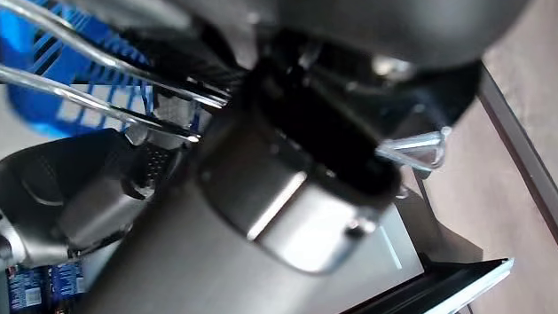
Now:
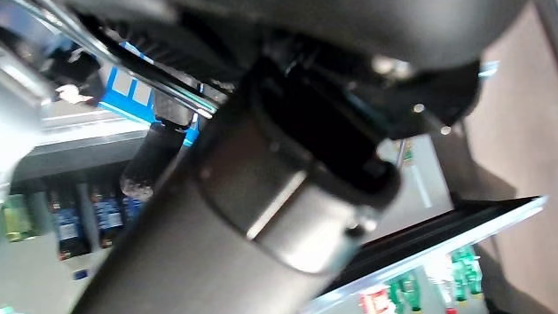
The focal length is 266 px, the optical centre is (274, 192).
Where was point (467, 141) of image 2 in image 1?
[430, 203]
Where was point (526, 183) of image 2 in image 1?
[490, 244]
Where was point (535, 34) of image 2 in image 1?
[478, 108]
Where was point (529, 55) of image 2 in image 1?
[475, 126]
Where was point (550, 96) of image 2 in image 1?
[500, 162]
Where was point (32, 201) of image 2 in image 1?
out of view
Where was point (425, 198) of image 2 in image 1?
[395, 259]
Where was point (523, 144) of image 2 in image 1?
[482, 206]
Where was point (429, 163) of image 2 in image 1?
[397, 225]
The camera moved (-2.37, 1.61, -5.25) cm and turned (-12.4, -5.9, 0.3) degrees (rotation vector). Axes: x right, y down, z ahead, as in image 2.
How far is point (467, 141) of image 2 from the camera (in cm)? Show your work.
In image 1: (430, 203)
Lens distortion: small
Without the rotation = (430, 203) rotated by (12.4, 5.9, -0.3) degrees = (472, 143)
Shift in x = 472 − 467 = 5 px, too small to triangulate
Estimated depth ≈ 111.0 cm
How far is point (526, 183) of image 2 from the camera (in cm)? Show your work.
In image 1: (490, 244)
Lens distortion: small
Without the rotation = (490, 244) rotated by (12.4, 5.9, -0.3) degrees = (535, 187)
Shift in x = 535 − 526 = 9 px, too small to triangulate
Estimated depth ≈ 96.4 cm
